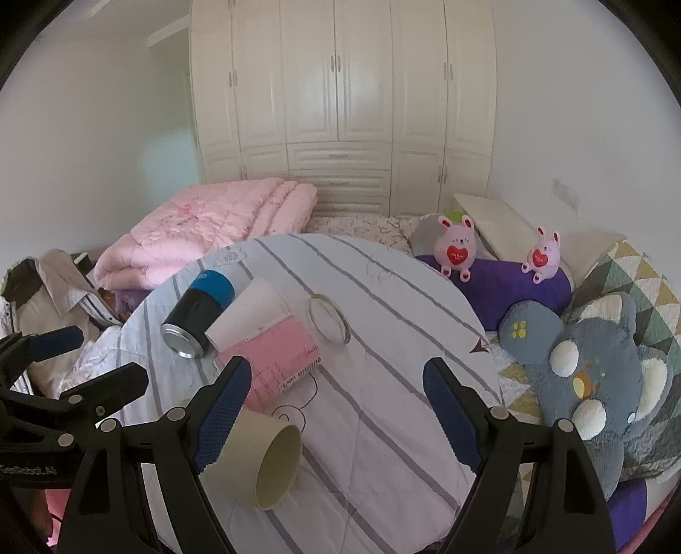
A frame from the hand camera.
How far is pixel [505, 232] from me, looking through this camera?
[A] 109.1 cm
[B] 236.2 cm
[A]
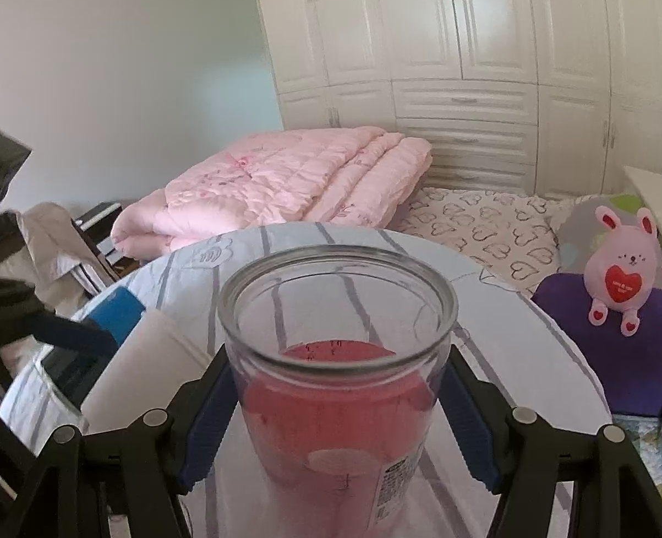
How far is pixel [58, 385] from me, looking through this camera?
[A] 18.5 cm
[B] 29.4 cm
[A]
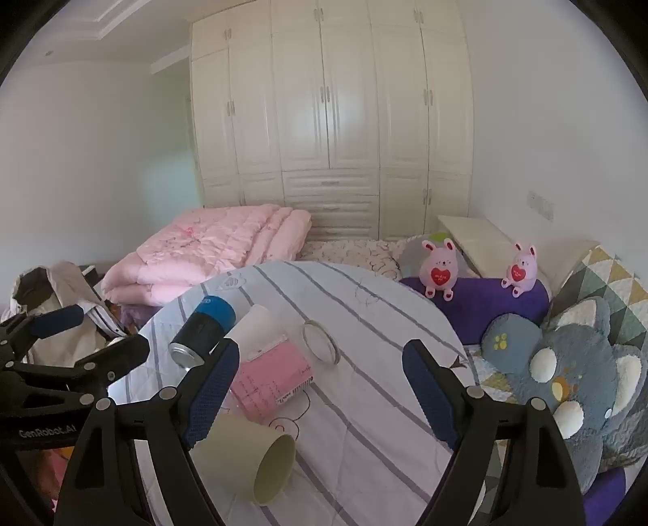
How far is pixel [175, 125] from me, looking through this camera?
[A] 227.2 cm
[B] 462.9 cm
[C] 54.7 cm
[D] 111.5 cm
[A]
